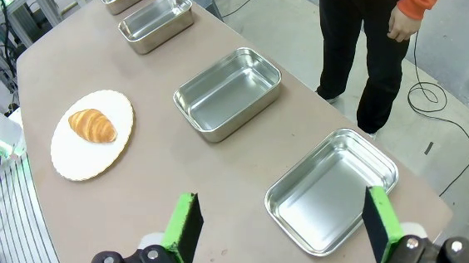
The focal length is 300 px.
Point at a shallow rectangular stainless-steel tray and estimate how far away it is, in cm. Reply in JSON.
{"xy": [317, 202], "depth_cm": 45.3}
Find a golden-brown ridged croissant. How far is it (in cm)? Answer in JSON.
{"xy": [87, 123], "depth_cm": 54.7}
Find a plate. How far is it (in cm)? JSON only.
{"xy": [78, 158], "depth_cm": 53.3}
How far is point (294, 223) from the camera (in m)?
0.439
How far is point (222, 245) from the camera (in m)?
0.430
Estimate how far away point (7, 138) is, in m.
0.718
